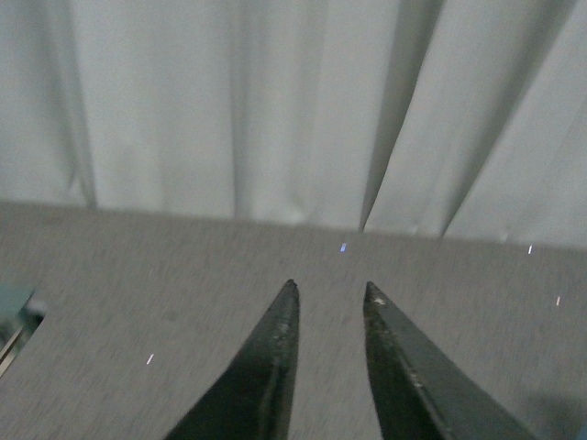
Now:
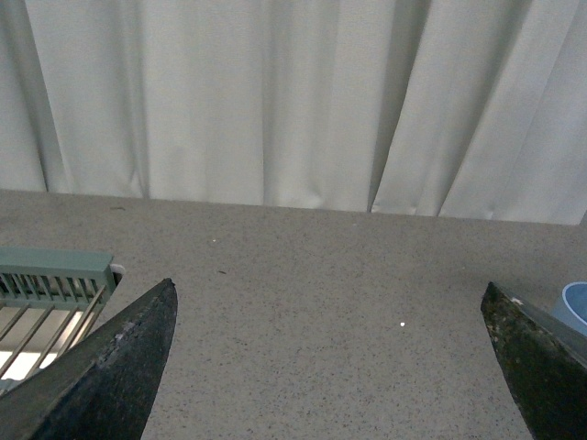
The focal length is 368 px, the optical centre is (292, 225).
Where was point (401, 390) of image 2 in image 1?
out of view
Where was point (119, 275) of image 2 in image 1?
[40, 316]
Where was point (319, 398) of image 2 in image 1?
out of view
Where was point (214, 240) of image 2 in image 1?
[167, 268]
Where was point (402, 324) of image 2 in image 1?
hidden
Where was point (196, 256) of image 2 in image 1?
[142, 291]
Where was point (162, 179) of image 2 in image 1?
[109, 185]
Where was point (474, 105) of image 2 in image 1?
[498, 107]
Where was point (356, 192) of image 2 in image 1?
[347, 207]
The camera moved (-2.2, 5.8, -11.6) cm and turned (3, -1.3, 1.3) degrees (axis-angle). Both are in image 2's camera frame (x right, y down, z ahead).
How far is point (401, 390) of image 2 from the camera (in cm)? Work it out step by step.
Match in image 1: out of view, so can't triangulate
Depth by eye ≈ 38.0 cm
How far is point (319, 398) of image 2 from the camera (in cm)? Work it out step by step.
Match in image 1: out of view, so can't triangulate
Depth by eye ≈ 36.7 cm
